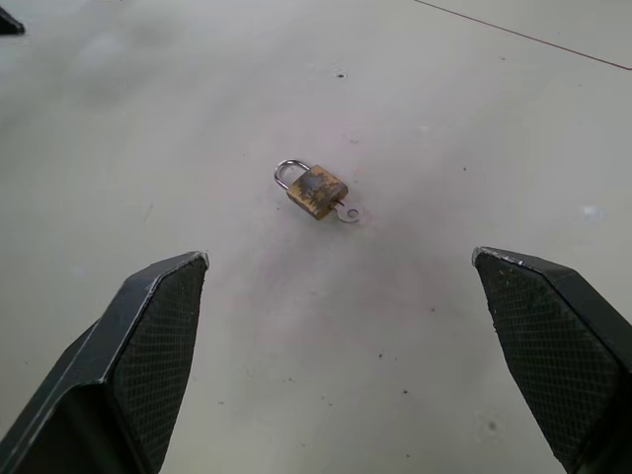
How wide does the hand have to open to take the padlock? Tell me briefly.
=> 25 millimeters wide.
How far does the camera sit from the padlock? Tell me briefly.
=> 202 millimeters, roughly.
